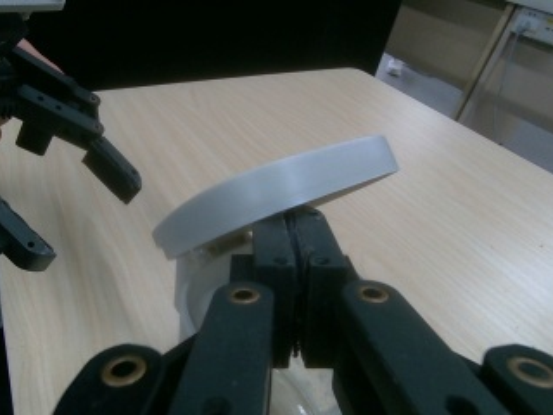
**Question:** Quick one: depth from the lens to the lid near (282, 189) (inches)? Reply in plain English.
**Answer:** 3.7 in.

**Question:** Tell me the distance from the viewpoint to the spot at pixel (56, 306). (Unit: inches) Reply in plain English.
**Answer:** I'd say 9.3 in.

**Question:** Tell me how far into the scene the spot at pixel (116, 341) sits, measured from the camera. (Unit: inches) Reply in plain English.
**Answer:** 8.9 in or so.

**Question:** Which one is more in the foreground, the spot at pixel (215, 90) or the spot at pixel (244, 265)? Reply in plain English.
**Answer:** It's the spot at pixel (244, 265).

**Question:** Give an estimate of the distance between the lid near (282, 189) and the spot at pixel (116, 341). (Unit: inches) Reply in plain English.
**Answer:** ~7.4 in

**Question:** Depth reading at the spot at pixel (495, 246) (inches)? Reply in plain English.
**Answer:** The spot at pixel (495, 246) sits about 14.3 in away.

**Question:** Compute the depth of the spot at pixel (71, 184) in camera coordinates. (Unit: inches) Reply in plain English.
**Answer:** 12.9 in.

